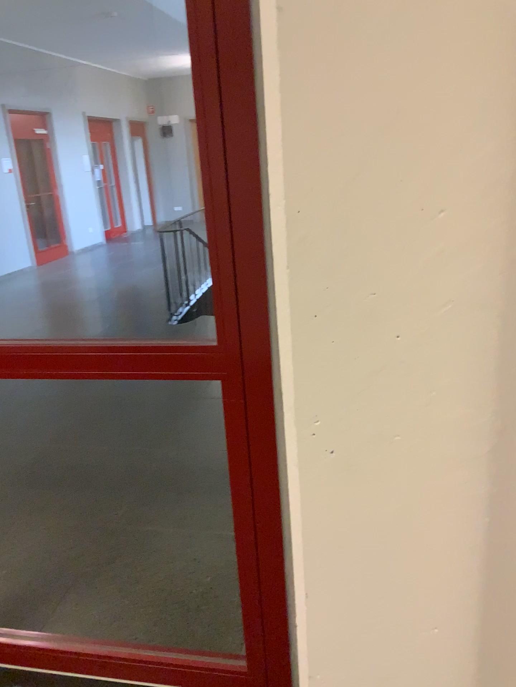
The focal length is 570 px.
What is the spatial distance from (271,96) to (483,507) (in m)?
0.53

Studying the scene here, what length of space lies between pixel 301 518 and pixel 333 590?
116 millimetres

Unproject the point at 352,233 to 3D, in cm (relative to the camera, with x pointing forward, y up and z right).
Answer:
(61, 11, 10)

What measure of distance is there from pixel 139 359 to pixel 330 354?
83 centimetres

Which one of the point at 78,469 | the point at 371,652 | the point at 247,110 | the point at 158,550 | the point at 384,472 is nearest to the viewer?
the point at 384,472

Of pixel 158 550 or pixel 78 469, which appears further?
pixel 78 469

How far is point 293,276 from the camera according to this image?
0.64 metres

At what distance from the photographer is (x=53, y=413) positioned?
3695 mm

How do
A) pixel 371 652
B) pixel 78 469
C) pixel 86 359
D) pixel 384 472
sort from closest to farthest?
pixel 384 472 < pixel 371 652 < pixel 86 359 < pixel 78 469

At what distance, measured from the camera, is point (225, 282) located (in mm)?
1299

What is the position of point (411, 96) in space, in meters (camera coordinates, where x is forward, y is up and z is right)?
(0.56, 0.23, 0.15)

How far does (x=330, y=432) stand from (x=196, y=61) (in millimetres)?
854

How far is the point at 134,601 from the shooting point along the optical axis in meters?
2.08

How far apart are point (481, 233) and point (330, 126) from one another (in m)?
0.19

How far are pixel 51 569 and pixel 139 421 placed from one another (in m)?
1.31

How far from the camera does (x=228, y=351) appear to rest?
135 cm

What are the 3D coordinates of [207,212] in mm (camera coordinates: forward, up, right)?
(1296, 281, -113)

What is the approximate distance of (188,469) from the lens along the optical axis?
2.96m

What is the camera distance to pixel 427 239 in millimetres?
599

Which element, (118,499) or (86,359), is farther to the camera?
(118,499)

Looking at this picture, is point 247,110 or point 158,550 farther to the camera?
point 158,550

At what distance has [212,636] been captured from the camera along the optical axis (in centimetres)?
189

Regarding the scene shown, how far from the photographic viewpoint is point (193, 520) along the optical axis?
252cm
